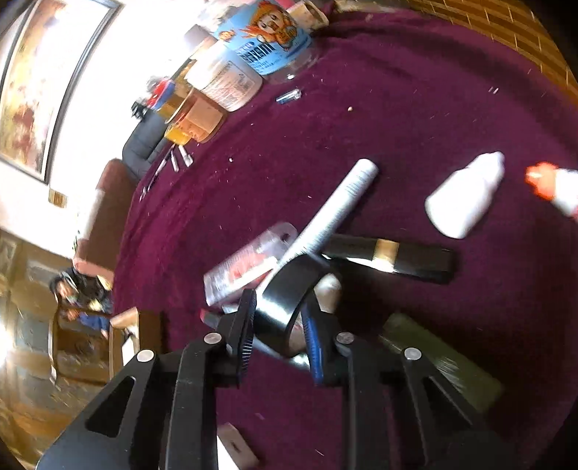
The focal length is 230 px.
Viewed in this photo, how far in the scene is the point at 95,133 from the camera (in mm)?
1142

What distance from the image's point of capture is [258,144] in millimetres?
245

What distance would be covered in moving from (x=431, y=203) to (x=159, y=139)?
156.7cm

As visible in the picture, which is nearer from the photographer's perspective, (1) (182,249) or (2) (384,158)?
(2) (384,158)

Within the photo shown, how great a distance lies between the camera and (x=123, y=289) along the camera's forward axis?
0.417m

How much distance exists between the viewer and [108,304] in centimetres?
134.7

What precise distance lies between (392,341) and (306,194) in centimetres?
12.4

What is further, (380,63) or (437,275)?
(380,63)

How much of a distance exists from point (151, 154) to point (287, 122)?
1.474 metres

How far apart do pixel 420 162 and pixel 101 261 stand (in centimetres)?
155.3

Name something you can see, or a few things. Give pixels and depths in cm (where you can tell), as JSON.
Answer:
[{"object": "white bottle", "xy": [465, 194], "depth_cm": 8.6}, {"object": "clear packet", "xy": [248, 264]}, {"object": "tan band", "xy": [392, 257]}, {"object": "black tape roll", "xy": [289, 286], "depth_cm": 10.6}, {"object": "white tube", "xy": [340, 205], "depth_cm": 14.0}, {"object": "red-capped bottle", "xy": [557, 190]}]

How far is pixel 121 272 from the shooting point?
44.7cm

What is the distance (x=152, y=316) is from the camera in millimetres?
250

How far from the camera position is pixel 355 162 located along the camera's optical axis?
158 mm

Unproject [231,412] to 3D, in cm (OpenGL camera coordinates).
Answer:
(-4.8, -15.3, -14.7)

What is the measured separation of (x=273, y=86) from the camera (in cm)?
27.7

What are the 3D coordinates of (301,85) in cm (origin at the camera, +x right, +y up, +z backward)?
(1.8, 18.2, -23.3)

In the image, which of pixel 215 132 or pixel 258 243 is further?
pixel 215 132
